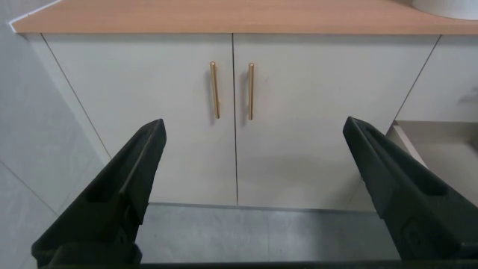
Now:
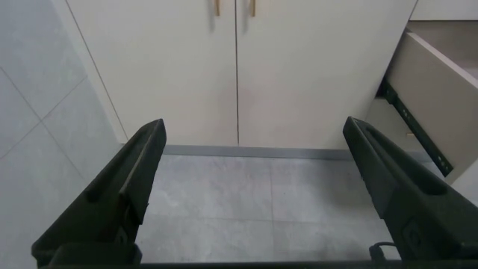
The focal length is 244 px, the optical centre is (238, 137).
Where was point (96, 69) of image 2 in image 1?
[103, 150]
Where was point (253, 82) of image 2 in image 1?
[250, 161]
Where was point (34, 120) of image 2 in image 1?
[49, 217]
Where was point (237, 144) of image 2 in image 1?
[235, 203]
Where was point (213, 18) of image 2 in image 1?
[212, 116]
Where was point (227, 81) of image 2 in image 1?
[226, 160]
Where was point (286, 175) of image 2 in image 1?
[282, 230]
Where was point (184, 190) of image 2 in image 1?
[186, 246]
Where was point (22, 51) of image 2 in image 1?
[38, 161]
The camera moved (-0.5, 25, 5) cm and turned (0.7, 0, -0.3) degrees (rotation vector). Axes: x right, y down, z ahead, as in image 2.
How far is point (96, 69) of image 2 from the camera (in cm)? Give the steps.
Match in image 1: (103, 150)
Lens distortion: small
Without the rotation = (103, 150) rotated by (-0.7, 0, 0.3) degrees = (103, 152)
Parallax in y = 152 - 69 = 83 px
Pixels from centre = 152 - 137 = 15 px
Depth = (focal length · move down - pixels from centre · move ahead) / parallax = (244 · 25 - 15 · 5) / 83 = (6100 - 75) / 83 = 6025 / 83 = 72.6 cm
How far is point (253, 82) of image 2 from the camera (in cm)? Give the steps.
Match in image 1: (250, 161)
Lens distortion: small
Without the rotation = (250, 161) rotated by (-0.7, 0, 0.3) degrees = (250, 164)
Parallax in y = 164 - 82 = 82 px
Pixels from centre = 164 - 137 = 27 px
Depth = (focal length · move down - pixels from centre · move ahead) / parallax = (244 · 25 - 27 · 5) / 82 = (6100 - 135) / 82 = 5965 / 82 = 72.7 cm
